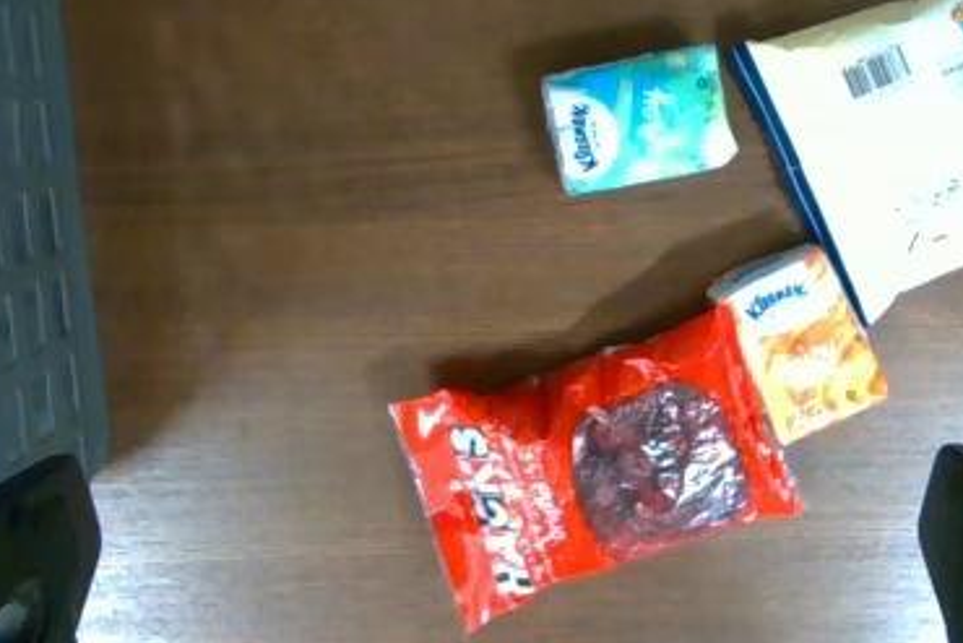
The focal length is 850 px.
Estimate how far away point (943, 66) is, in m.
0.35
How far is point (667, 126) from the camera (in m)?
0.35
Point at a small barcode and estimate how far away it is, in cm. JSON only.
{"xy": [881, 68], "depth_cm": 35.2}
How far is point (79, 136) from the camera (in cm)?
39.7
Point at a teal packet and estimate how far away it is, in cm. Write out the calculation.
Pixel: (636, 110)
Endpoints: (551, 138), (725, 103)
Size in the image = √((725 − 551)² + (138 − 103)²) = 177 px
Actual size ≈ 7.4 cm
Depth = focal length × actual size / size in the image = 850 × 7.4 / 177 = 35.5 cm
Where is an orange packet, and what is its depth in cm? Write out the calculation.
Pixel: (815, 370)
Endpoints: (762, 260), (838, 420)
Size in the image = √((838 − 762)² + (420 − 260)²) = 177 px
Actual size ≈ 7.8 cm
Depth = focal length × actual size / size in the image = 850 × 7.8 / 177 = 37.5 cm
